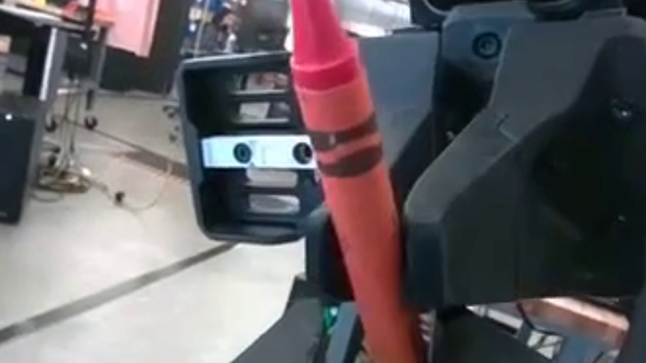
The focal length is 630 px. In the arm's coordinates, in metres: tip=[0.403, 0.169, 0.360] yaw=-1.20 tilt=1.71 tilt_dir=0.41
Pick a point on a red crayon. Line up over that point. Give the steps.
Red crayon: at (352, 180)
Going straight down, the gripper lands at: (384, 332)
Offset right in the image ~ -0.013 m
Offset up in the image ~ -0.023 m (measured parallel to the ground, though from here the point appears above the landing spot)
Image right, in the arm's axes = (cos(yaw), sin(yaw)) = (cos(-1.20), sin(-1.20)) = (0.362, -0.932)
Image up, in the arm's axes = (-sin(yaw), cos(yaw)) = (0.932, 0.362)
Move = offset right * image right + offset up * image up = -0.013 * (0.362, -0.932) + (-0.023) * (0.932, 0.362) = (-0.026, 0.004) m
Goal = tip + move = (0.403, 0.169) + (-0.026, 0.004) = (0.377, 0.173) m
Length of the move = sqrt((-0.026)**2 + 0.004**2) = 0.026 m
Lined up already (within 0.02 m)? 0.026 >= 0.02, so no
